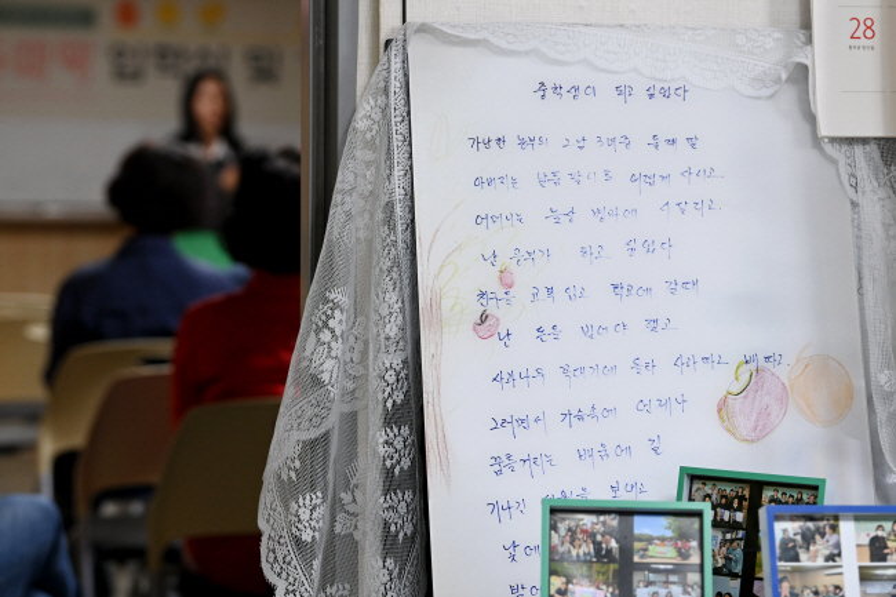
From the camera's point of view, which is nearer: the blurred woman in background at pixel (212,153) or the classroom chair at pixel (86,396)?
The classroom chair
I want to know how far the blurred woman in background at pixel (212,153) is from the blurred background person at pixel (135,272). Report lengths in m.
1.86 metres
So how far is the person seated at pixel (243,343) from the classroom chair at pixel (86,396) in m?
0.68 metres
The blurred background person at pixel (135,272) or the person seated at pixel (243,343), which one's closer?
The person seated
